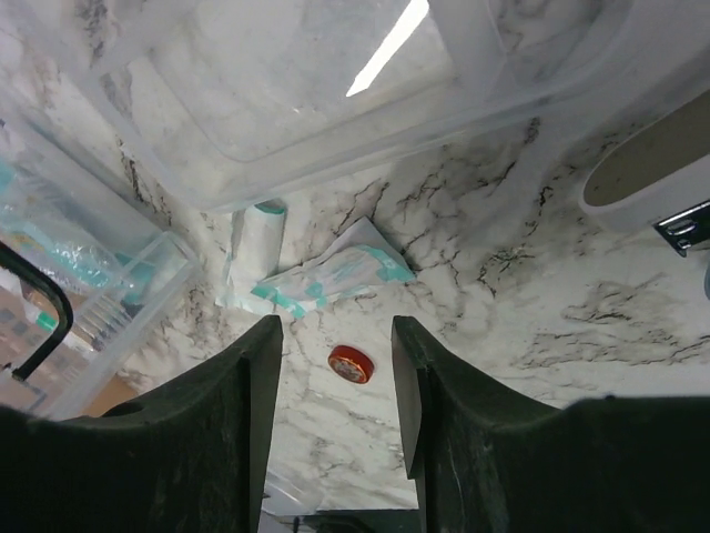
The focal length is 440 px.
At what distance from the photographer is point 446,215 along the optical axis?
146 millimetres

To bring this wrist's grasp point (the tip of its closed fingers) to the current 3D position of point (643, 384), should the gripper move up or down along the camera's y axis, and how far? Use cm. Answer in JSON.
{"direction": "down", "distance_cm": 2.5}

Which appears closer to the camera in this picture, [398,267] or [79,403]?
[398,267]

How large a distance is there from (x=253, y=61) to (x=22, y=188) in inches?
6.05

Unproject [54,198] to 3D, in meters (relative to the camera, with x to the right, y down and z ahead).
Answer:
(-0.150, -0.035, 0.214)

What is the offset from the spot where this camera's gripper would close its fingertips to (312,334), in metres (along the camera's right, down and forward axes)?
(-0.018, 0.019, 0.098)

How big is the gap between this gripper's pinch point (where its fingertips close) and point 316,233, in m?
0.048

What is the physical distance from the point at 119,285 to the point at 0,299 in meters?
0.375

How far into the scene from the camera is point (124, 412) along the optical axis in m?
0.071

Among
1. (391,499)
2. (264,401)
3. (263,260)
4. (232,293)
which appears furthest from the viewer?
(391,499)

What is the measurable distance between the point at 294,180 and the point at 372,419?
0.622ft

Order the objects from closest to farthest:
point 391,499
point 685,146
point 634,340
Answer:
point 685,146 < point 634,340 < point 391,499

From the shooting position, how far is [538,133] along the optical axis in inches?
4.48

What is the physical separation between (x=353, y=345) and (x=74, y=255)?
144 millimetres

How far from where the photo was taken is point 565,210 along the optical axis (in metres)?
0.126

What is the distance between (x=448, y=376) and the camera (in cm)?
9.0

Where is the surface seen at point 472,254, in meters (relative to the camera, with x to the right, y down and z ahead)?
(0.040, -0.005, 0.153)

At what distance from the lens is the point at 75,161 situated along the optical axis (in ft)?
0.737

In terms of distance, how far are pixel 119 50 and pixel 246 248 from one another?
91 mm

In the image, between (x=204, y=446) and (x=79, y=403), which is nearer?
(x=204, y=446)

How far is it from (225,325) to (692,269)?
25.2 centimetres

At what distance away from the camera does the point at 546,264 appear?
0.142 metres

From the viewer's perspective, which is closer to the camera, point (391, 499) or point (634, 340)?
point (634, 340)

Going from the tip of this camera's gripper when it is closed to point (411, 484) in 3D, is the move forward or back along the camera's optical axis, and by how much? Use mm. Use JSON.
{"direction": "back", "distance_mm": 48}

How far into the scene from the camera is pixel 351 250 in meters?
0.171

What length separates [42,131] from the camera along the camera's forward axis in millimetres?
219

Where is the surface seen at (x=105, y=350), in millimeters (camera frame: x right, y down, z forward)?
(-117, 38, 202)
